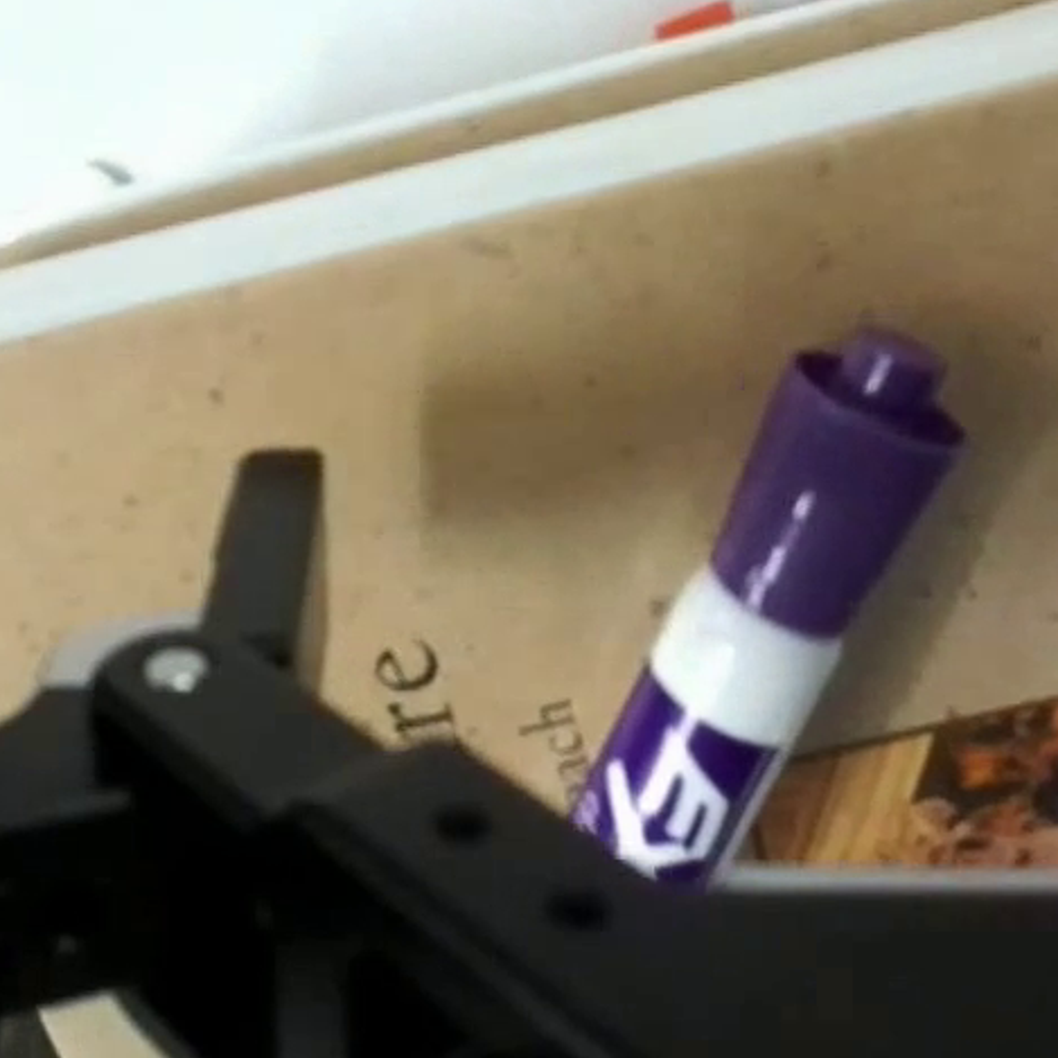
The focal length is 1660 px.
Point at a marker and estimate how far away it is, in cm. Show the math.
Pixel: (851, 456)
Edges: (705, 566), (839, 641)
Size in the image = √((839 − 705)² + (641 − 566)²) = 154 px
Real size ≈ 1.5 cm
Distance = focal length × real size / size in the image = 1660 × 1.5 / 154 = 16.2 cm
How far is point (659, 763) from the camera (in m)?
0.166
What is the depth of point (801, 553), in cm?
15.7
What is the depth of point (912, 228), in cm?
16.2
